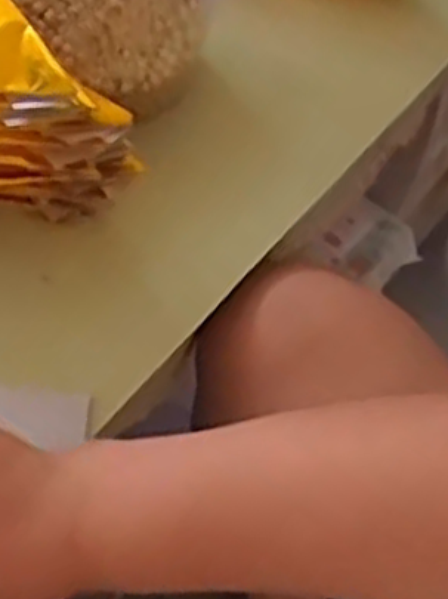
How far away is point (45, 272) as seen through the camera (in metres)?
0.555

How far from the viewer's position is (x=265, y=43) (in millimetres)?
634

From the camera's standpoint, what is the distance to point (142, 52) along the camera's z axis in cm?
57.8

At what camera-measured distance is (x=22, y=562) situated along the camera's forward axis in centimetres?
41.4

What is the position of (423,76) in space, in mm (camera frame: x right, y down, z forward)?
(131, -147, 666)

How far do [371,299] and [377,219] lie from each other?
0.393m

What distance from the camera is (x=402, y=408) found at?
1.347 feet

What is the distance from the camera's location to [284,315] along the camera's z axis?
1.716 feet

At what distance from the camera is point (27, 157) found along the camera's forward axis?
0.511 m

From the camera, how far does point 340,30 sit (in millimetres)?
655

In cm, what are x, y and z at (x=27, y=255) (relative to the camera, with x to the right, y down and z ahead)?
(-10.9, -2.4, 55.7)

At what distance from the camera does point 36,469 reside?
42.8cm

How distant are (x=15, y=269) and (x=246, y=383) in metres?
0.140

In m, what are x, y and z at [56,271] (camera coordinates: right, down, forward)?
(-0.092, -0.015, 0.555)

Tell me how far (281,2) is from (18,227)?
0.239m

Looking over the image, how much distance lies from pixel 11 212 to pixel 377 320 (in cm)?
20.9
